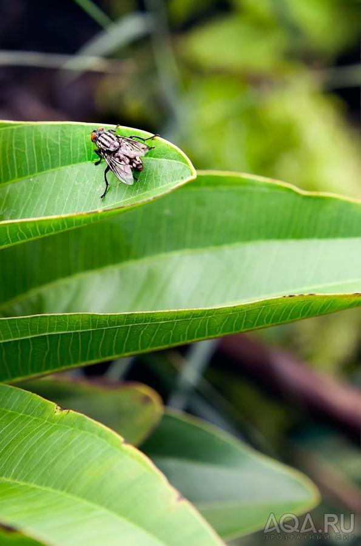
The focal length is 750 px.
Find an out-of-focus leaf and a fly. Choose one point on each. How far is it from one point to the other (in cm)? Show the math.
Out-of-focus leaf: at (226, 475), depth ≈ 18.9 cm
Fly: at (119, 153), depth ≈ 14.0 cm
Offset in the image plane ≈ 7.7 cm
Depth offset = 18.9 − 14.0 = 4.9 cm
Distance = √(offset in the image plane² + depth offset²) = √(7.7² + 4.9²) = 9.1 cm
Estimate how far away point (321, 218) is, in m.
0.145
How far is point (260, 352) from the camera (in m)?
0.219
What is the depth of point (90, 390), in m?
0.170
